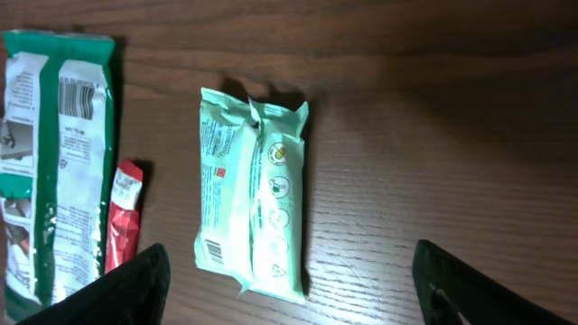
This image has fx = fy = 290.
the green packet seen at (247,242) horizontal side vs hand: left
gripper advance needed to reach the green packet seen at (247,242): 73 mm
